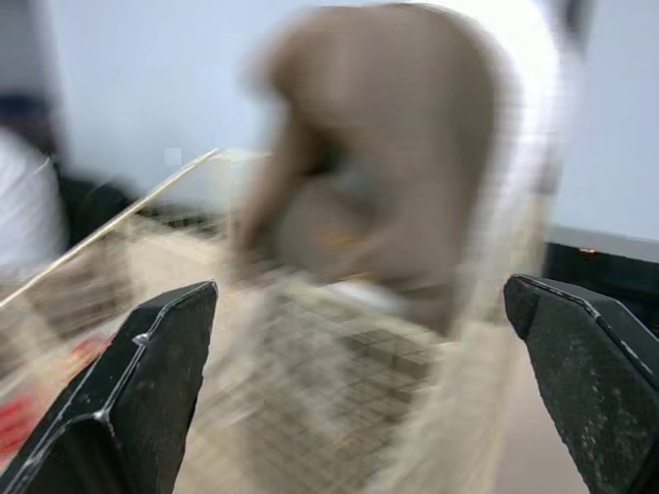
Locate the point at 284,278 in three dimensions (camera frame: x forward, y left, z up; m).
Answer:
(0.176, 0.020, -0.012)

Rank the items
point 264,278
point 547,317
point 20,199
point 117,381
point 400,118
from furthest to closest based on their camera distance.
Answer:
point 20,199 > point 264,278 > point 400,118 > point 547,317 > point 117,381

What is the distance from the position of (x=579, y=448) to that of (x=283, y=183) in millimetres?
130

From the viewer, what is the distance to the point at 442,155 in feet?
0.434

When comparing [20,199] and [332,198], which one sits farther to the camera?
[20,199]

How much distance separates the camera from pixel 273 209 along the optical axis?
0.168 m

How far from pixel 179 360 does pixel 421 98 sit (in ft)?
0.340

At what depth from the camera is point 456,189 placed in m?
0.136

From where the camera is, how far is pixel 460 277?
144 millimetres

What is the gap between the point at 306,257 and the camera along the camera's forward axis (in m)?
0.172

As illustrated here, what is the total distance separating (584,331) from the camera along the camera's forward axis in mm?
72

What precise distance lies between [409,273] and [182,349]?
8.6cm

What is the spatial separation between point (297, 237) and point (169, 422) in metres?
0.108

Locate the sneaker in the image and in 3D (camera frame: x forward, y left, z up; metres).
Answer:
(381, 134), at (0.131, -0.017, 0.038)

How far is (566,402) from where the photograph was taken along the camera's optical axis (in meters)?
0.077

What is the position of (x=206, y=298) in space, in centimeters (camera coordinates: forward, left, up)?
(9.6, 2.9, -1.2)

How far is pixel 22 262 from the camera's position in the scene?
0.801 metres

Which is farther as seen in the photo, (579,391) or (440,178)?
(440,178)
